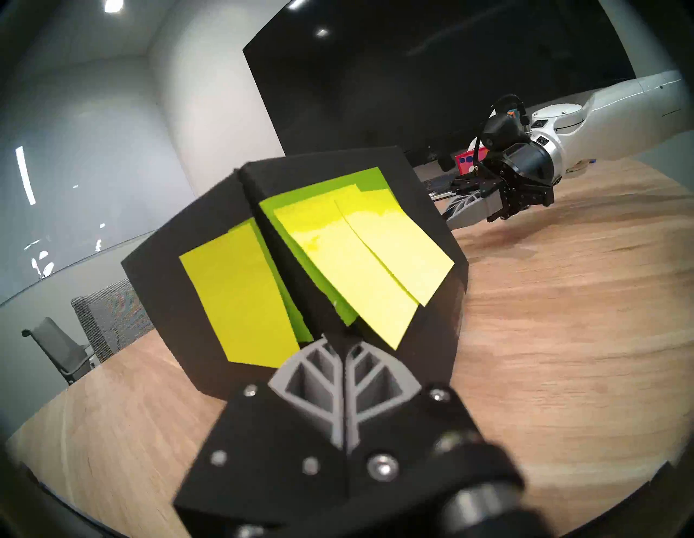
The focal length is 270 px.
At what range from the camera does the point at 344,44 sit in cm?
106.2

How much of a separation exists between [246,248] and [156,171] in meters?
2.781

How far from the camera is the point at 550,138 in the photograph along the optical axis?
29.5 cm

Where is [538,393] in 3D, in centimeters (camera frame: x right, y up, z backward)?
(10.6, -7.0, -12.8)

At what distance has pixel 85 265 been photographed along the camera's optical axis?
1.682 m

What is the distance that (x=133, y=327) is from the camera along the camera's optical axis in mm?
689

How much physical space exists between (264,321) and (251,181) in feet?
0.225

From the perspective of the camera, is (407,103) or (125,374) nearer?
(125,374)

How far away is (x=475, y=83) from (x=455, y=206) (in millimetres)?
929

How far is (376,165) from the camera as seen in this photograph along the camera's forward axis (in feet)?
0.672

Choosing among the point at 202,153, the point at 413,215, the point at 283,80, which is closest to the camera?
the point at 413,215

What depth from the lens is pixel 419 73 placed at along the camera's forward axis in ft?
3.201

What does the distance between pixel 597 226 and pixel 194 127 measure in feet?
8.600

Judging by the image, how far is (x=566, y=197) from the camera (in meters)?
0.406

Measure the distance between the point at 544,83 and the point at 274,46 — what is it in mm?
1282

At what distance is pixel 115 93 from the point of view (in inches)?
73.38

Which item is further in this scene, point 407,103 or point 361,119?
point 361,119

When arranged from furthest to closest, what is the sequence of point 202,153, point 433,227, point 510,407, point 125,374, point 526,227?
1. point 202,153
2. point 125,374
3. point 526,227
4. point 433,227
5. point 510,407

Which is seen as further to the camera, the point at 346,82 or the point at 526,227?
the point at 346,82

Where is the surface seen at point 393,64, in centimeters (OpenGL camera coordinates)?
(19.8, 84.7, -100.7)

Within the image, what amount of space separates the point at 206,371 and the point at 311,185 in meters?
0.176

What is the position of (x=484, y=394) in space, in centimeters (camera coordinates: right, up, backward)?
(8.1, -7.5, -14.4)

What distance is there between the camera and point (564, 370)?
133mm
